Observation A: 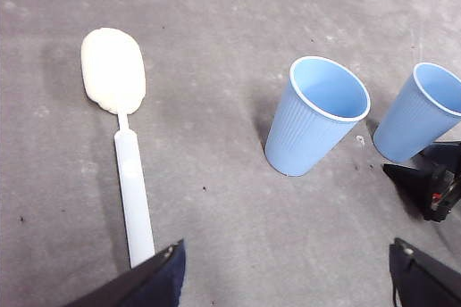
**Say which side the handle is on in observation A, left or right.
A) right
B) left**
B

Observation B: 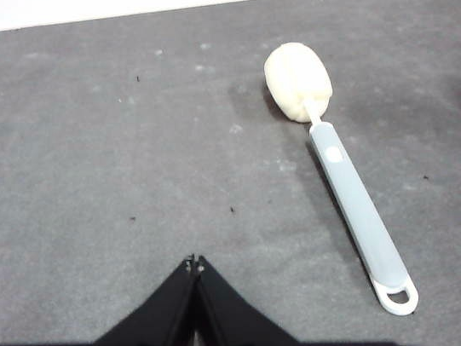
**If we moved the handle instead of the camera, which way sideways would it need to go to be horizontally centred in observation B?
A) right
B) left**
B

